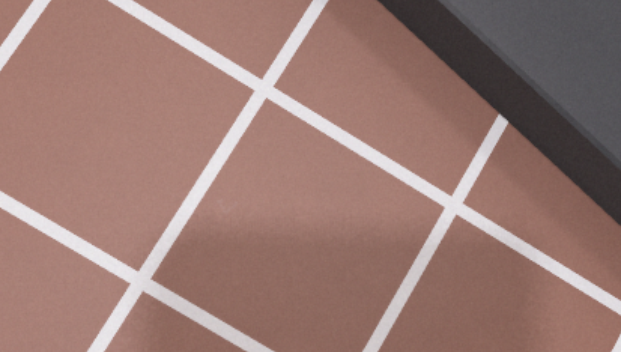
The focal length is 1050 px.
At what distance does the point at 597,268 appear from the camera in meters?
0.187

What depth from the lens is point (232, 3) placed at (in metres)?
0.189

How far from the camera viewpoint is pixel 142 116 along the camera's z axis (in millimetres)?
184

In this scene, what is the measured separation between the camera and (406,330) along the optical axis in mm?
181
